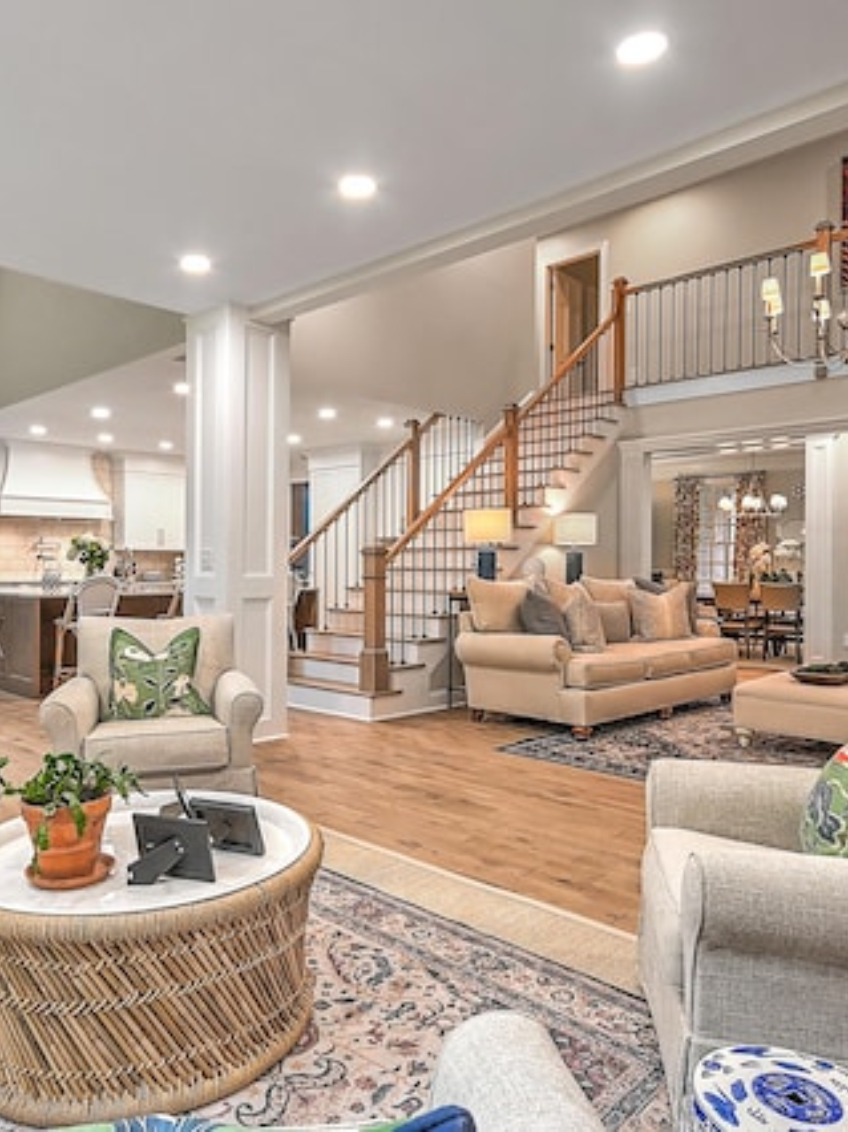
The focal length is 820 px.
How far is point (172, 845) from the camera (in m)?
1.896
